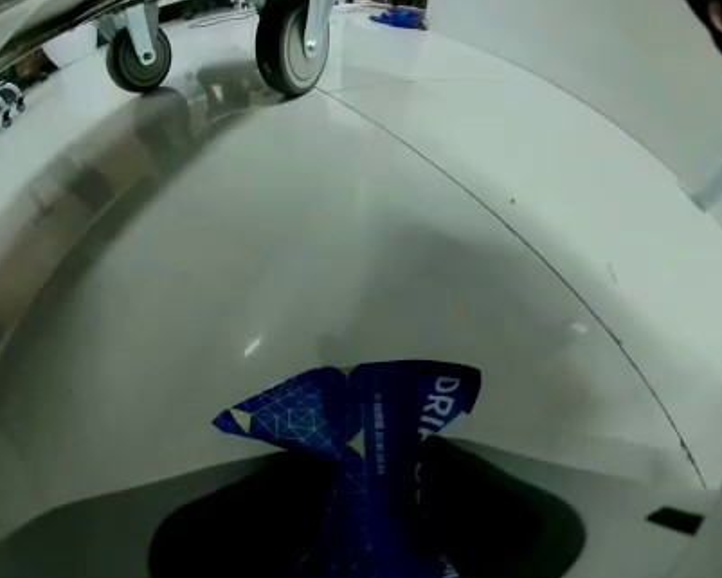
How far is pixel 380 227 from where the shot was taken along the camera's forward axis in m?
0.178

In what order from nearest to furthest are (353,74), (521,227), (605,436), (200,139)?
(605,436) → (521,227) → (200,139) → (353,74)

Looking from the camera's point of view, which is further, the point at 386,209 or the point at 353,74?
the point at 353,74

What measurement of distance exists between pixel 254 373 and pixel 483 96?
1.603ft

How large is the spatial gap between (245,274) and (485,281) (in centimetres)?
14.4

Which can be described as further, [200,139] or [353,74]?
[353,74]

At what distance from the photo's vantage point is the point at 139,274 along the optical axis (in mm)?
144

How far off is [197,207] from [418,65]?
1.590 feet

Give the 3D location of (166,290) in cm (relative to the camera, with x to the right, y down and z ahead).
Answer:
(-11.4, -0.1, 14.0)

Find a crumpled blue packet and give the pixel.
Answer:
(388, 416)

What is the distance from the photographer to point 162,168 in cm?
20.1

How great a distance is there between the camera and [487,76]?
18.07 inches

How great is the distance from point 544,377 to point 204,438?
0.178 metres

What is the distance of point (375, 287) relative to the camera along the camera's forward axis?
0.499ft

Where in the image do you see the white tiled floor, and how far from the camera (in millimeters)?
(326, 254), 162 millimeters

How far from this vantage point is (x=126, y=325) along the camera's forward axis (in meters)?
0.126

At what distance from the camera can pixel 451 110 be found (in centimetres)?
30.4

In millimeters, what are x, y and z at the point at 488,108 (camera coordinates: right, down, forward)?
(179, -259, 331)

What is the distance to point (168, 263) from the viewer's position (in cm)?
15.0
